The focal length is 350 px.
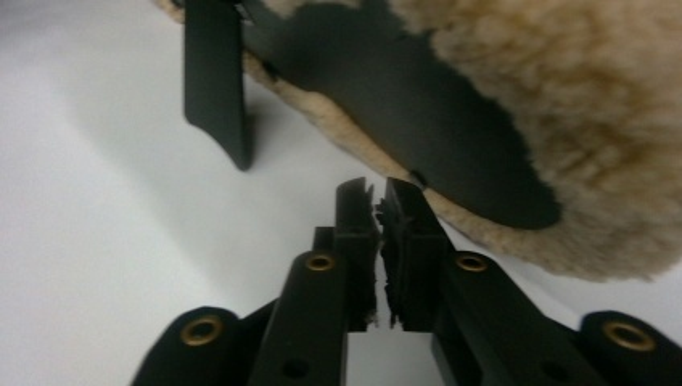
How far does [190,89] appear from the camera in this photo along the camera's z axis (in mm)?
166

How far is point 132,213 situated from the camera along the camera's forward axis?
16.0 cm

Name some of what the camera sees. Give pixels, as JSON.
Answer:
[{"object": "black panel", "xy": [402, 97]}]

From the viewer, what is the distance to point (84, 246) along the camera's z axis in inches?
5.98

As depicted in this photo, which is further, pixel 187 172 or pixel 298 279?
pixel 187 172

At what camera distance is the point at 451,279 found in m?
0.065

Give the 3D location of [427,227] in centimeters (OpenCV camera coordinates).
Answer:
(1.9, 0.8, 7.5)

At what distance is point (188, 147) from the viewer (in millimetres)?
176

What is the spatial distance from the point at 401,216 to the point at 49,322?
0.486 feet

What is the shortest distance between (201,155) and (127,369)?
96mm

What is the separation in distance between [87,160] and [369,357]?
0.538ft

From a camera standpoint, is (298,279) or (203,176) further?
(203,176)

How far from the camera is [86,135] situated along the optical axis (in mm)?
181

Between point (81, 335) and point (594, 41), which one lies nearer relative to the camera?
point (594, 41)

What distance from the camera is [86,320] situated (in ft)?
0.450

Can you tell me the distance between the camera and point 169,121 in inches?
7.27

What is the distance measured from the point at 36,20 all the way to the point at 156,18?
79mm

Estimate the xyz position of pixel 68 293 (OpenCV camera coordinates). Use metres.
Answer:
(-0.112, 0.041, 0.142)
